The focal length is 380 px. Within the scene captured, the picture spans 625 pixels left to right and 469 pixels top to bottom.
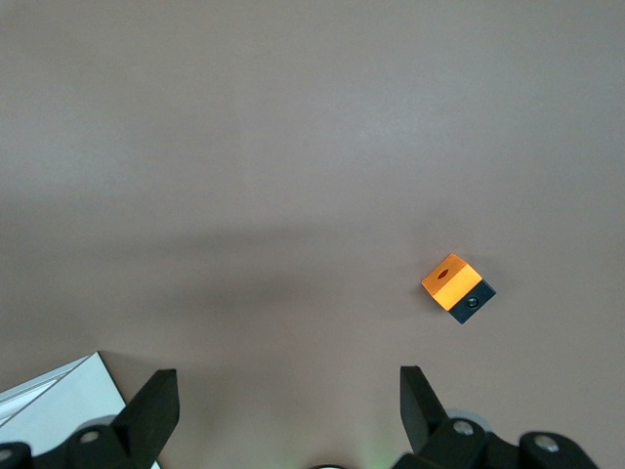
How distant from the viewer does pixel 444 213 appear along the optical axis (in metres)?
0.613

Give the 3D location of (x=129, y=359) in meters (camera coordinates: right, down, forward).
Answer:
(-0.336, 0.223, 0.680)

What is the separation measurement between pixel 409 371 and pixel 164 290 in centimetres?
56.3

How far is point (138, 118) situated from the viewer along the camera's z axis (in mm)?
606

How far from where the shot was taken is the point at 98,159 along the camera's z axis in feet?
2.034

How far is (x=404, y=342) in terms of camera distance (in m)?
0.656

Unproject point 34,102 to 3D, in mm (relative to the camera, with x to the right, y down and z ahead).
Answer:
(-455, -217, 607)

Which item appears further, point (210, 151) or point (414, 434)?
point (210, 151)

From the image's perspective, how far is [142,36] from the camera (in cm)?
58.3

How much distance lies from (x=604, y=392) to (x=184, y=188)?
806 millimetres

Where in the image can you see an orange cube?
(458, 287)

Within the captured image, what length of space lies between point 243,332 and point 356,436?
0.937 feet

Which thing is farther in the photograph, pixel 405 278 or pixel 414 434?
pixel 405 278

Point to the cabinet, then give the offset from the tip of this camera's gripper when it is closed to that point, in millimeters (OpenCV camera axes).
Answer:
(59, 401), offset (-371, 187, 395)

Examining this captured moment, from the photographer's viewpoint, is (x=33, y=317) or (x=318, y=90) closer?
(x=318, y=90)

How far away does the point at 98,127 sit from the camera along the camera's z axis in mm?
611

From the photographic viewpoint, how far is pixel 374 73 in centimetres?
57.9

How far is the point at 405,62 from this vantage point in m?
0.574

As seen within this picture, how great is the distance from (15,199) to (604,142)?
0.966 meters
